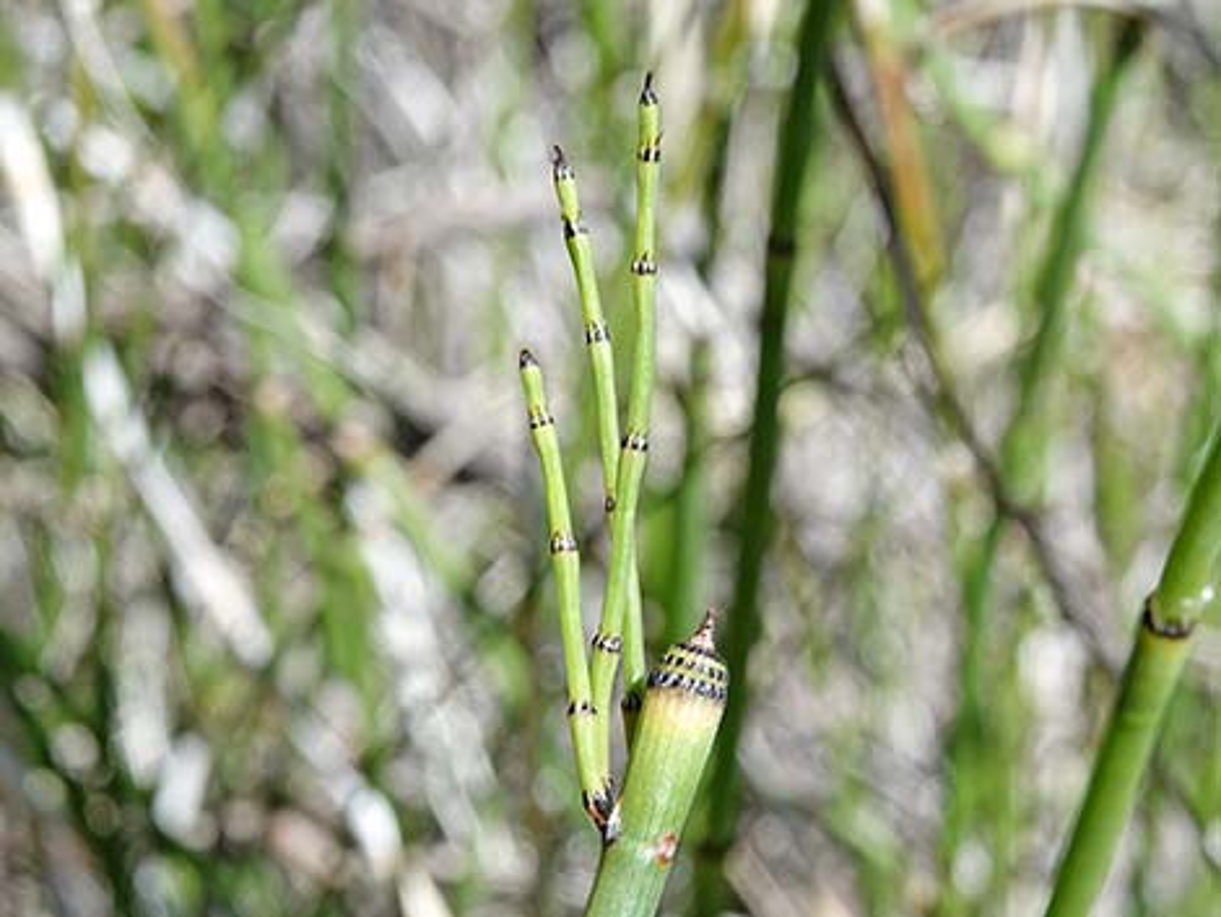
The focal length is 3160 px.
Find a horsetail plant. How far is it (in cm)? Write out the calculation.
Position in the image: (692, 661)
Edge pixels: (645, 84), (645, 910)
Apparent size = 910 - 84 = 826 px
Actual size ~ 7.4 cm
Depth = focal length * actual size / apparent size = 3160 * 7.4 / 826 = 28.3 cm
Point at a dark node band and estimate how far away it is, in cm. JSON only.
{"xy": [687, 684], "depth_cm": 28.1}
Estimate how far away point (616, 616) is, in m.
0.29
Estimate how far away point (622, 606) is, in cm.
28.6
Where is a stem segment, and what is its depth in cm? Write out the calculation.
Position in the image: (635, 429)
Edge pixels: (609, 757), (650, 76)
Apparent size = sqrt((650 - 609)**2 + (757 - 76)**2) = 682 px
Actual size ~ 6.2 cm
Depth = focal length * actual size / apparent size = 3160 * 6.2 / 682 = 28.7 cm
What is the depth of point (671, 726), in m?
0.28
